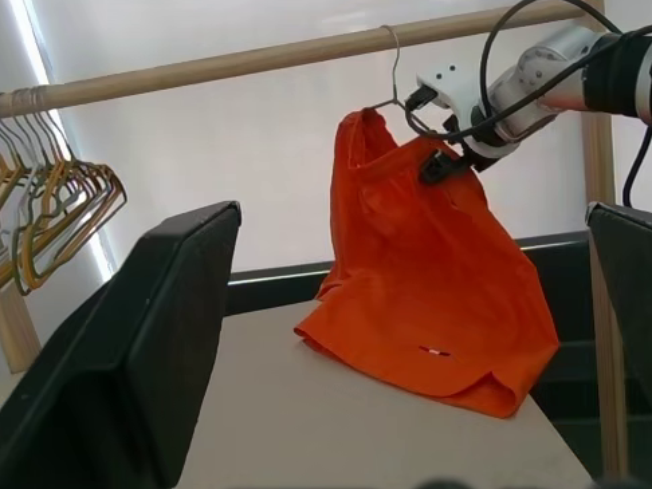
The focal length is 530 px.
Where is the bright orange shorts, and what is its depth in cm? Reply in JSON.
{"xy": [419, 273], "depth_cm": 62.2}
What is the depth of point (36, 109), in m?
0.609
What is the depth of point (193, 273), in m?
0.079
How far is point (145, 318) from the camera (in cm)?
6.6
